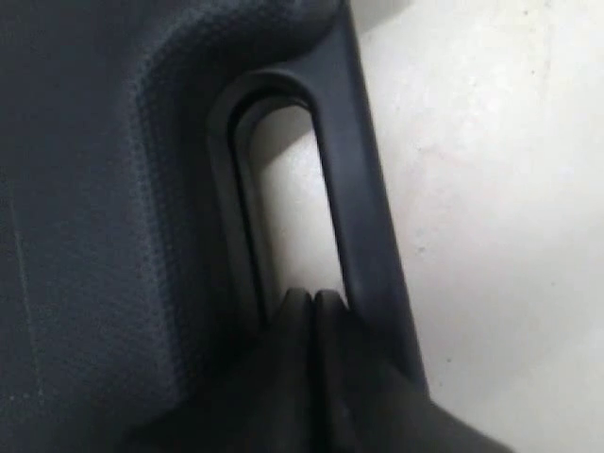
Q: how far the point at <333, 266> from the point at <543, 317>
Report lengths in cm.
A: about 6.1 cm
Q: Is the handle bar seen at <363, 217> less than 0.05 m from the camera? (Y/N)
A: N
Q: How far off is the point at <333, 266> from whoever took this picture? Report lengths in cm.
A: about 13.7 cm
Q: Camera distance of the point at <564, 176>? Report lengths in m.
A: about 0.129 m
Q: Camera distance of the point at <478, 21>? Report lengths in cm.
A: about 13.0 cm
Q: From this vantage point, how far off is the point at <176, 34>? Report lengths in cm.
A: about 9.0 cm
